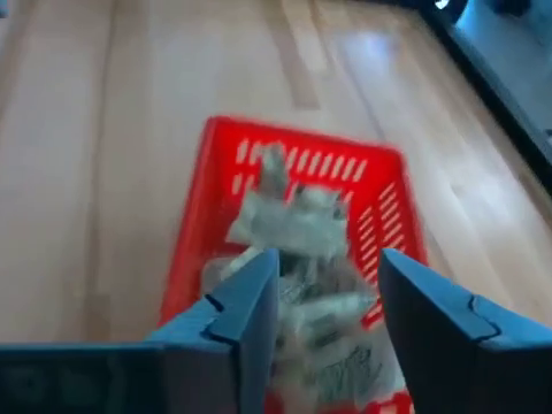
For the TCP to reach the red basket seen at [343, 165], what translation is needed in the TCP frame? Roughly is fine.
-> 1 cm to the right, then 0 cm up, then 12 cm forward
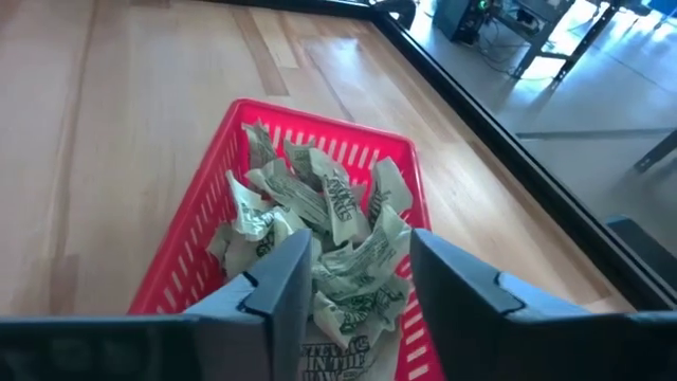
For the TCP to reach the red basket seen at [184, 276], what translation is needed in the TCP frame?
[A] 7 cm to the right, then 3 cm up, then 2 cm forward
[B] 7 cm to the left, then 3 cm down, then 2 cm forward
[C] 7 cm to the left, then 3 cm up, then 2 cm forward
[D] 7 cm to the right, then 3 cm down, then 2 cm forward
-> [B]
